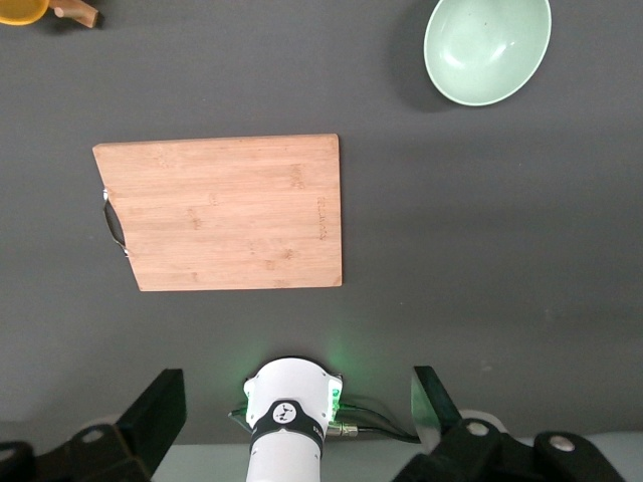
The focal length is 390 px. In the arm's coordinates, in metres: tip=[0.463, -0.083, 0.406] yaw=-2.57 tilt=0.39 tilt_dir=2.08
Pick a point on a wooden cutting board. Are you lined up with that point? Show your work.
Wooden cutting board: pixel (235, 213)
Where the gripper would land: (323, 154)
Error right in the picture ≈ -0.128 m
Error up in the picture ≈ -0.084 m
Picture right, in the arm's axes = (cos(yaw), sin(yaw)) = (cos(-2.57), sin(-2.57)) = (-0.841, -0.541)
Picture up, in the arm's axes = (-sin(yaw), cos(yaw)) = (0.541, -0.841)
Move = error right × picture right + error up × picture up = -0.128 × (-0.841, -0.541) + (-0.084) × (0.541, -0.841) = (0.062, 0.140) m
New position = tip + move = (0.463, -0.083) + (0.062, 0.140) = (0.525, 0.057) m
Length of the move = √(0.062² + 0.140²) = 0.153 m
Lined up (within 0.02 m)? 0.153 ≥ 0.02, so no
